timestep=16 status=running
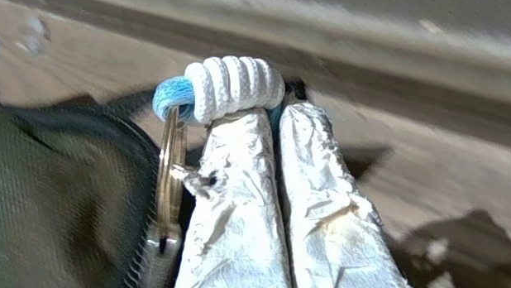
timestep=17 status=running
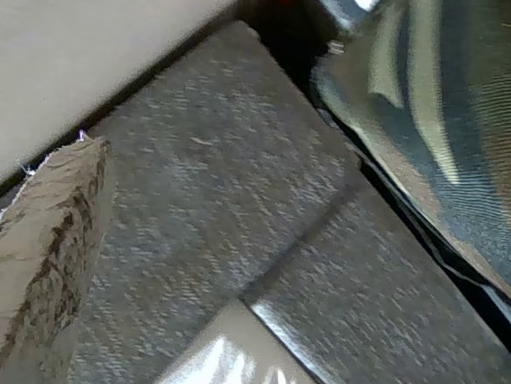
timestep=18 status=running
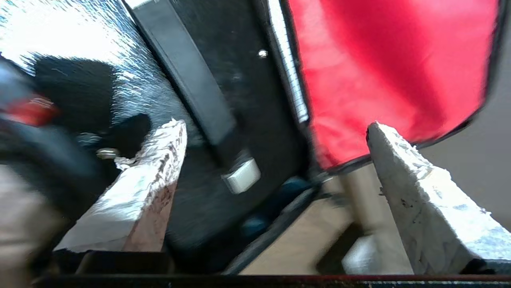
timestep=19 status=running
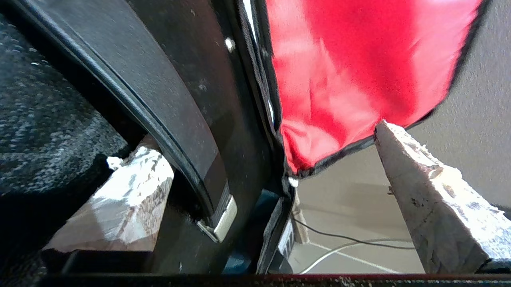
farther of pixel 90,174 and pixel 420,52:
pixel 420,52
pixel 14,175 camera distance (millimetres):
71
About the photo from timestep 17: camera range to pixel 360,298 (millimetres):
699
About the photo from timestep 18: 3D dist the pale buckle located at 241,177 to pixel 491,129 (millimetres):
290
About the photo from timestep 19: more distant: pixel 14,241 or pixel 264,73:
pixel 264,73
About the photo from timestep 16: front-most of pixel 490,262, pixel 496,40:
pixel 496,40
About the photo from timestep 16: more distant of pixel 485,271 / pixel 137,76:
pixel 137,76
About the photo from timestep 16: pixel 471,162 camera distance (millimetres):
246
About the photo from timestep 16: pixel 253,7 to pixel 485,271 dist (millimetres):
152
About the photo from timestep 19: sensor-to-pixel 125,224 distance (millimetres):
67
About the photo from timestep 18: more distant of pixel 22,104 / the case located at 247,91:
case located at 247,91
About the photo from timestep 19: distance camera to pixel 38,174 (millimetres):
76
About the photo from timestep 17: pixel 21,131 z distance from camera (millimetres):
533
